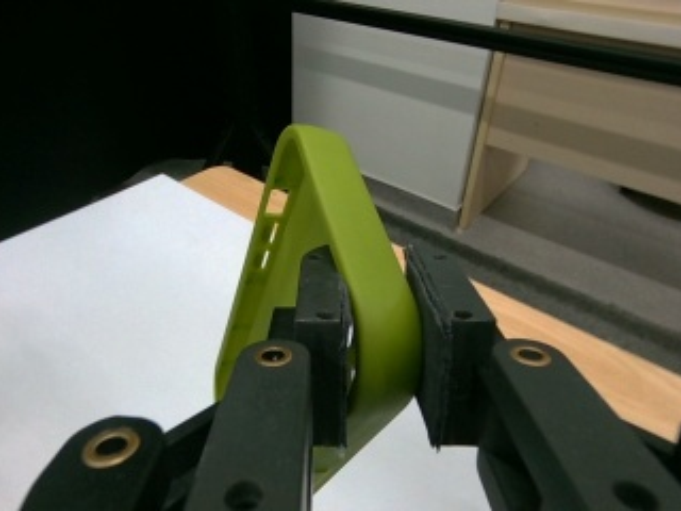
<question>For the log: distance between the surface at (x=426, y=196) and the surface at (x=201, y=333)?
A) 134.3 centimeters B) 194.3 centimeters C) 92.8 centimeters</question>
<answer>A</answer>
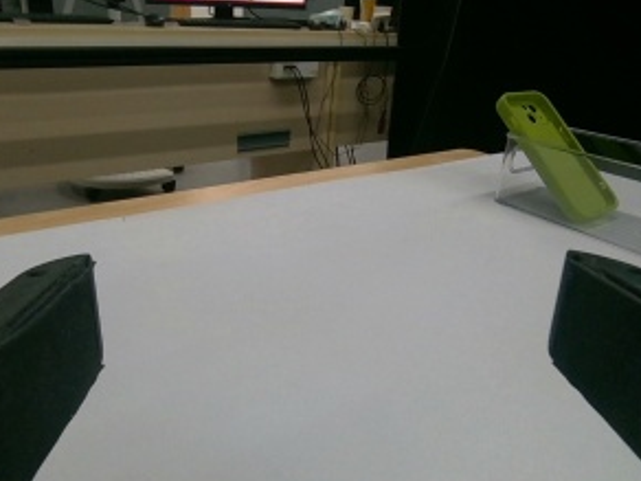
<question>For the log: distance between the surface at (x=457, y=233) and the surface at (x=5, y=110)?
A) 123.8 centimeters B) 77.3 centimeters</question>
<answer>A</answer>
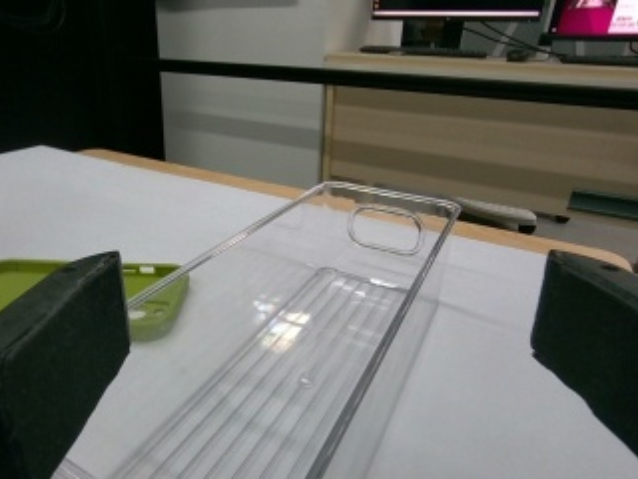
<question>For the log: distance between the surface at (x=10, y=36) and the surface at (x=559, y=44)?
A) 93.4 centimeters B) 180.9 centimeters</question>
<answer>B</answer>
